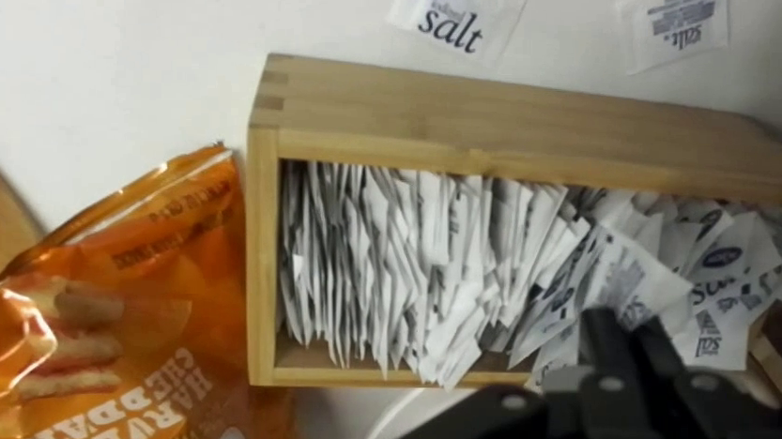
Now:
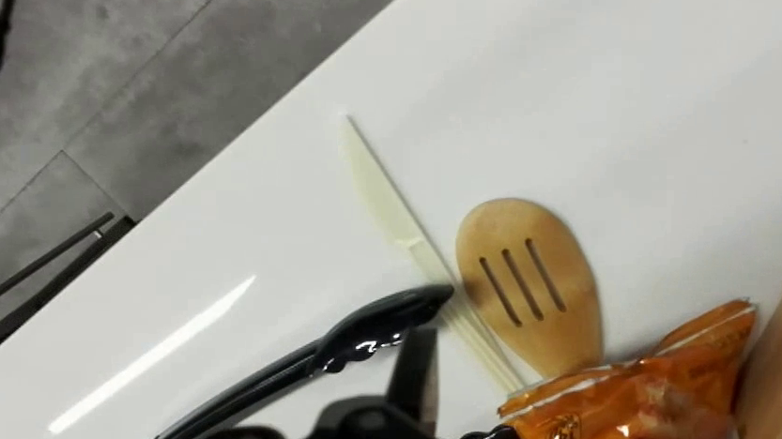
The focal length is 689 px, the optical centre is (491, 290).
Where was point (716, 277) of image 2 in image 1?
[159, 118]
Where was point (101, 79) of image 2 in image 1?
out of view
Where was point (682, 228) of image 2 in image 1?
[67, 52]
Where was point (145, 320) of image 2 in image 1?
out of view
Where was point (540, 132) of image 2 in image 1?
out of view
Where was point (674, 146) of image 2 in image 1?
out of view
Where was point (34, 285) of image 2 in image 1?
out of view
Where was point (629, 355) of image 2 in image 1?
hidden
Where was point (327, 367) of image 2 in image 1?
out of view
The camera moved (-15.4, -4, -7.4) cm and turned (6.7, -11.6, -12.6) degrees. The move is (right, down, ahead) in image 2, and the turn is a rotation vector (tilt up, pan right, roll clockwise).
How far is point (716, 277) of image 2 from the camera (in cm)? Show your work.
Same point in image 1: (159, 118)
Lens distortion: small
Corrected for the turn = (159, 118) rotated by (-6.7, 11.6, 12.6) degrees = (355, 162)
Shift in x = 355 - 716 = -361 px
Pixels from centre = 355 - 491 = -136 px
Depth = (focal length × move right - pixels from centre × move ahead) / shift = (689 × (-15.4) - (-136) × (-7.4)) / (-361) = (-10610.6 - 1006.4) / (-361) = -11617 / (-361) = 32.2 cm
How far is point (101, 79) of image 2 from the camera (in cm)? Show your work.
Same point in image 1: out of view, so can't triangulate
Depth by eye ≈ 120.8 cm
